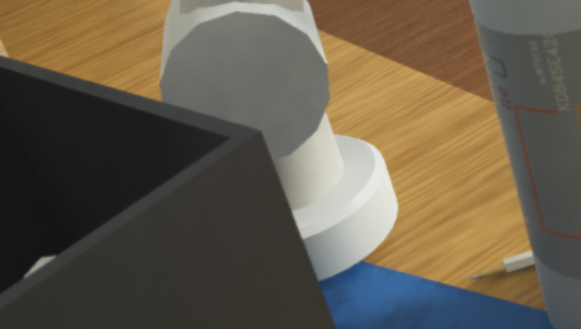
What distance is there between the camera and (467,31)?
2756 mm

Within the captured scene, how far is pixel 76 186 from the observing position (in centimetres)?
43.7

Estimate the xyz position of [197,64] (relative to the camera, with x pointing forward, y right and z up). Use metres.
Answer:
(0.465, -0.042, 0.046)

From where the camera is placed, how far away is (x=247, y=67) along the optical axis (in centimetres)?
46.7

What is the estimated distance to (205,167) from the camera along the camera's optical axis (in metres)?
0.290

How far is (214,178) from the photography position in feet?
0.956

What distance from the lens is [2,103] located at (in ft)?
1.480

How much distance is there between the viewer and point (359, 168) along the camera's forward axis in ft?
1.757

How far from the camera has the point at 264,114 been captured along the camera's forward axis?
479mm

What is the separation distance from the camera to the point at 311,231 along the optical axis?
50.4 centimetres
